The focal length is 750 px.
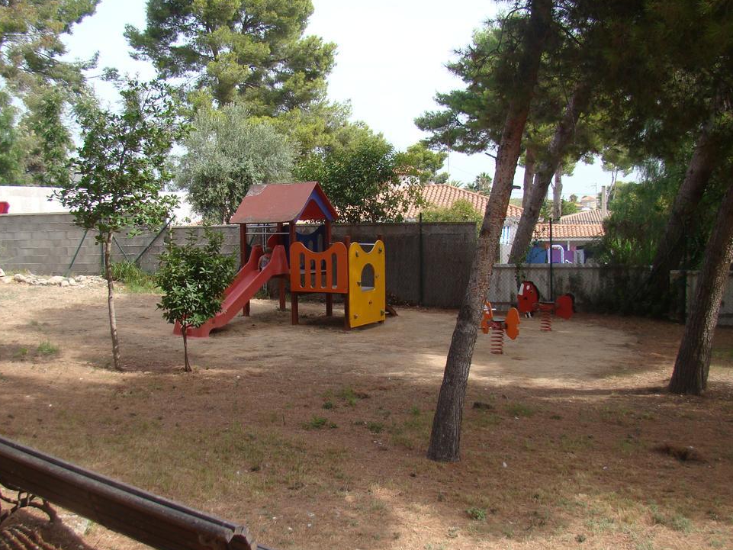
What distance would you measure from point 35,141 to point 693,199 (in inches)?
1211

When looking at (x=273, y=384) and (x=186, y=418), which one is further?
(x=273, y=384)

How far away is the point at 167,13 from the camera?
33012mm

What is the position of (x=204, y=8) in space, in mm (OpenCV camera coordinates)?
(-6885, -11300, 32032)

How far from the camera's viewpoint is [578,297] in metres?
16.5

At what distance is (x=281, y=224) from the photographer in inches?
602

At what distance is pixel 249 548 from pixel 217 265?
22.5 ft

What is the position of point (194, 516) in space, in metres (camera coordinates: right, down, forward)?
(-0.70, 0.99, 3.01)

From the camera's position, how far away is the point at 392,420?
7.33 m

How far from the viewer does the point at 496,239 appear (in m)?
5.99

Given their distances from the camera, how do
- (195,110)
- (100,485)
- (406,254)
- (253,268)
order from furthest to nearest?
(406,254) > (253,268) > (195,110) > (100,485)

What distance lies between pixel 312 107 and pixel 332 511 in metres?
32.1

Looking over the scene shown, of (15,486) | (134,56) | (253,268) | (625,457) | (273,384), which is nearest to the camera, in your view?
(15,486)

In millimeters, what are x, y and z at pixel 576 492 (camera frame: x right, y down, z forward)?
(1531, 1590, 5492)

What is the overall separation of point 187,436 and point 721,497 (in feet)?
14.0

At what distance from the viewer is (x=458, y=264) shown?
17.0 meters

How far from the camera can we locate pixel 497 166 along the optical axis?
613 cm

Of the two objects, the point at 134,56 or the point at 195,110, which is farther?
the point at 134,56

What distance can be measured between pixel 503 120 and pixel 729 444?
18.1 ft

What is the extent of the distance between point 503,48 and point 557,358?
5.59 m

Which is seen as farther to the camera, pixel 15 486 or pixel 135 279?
pixel 135 279

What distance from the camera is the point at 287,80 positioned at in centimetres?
3481

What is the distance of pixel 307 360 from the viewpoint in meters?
10.4
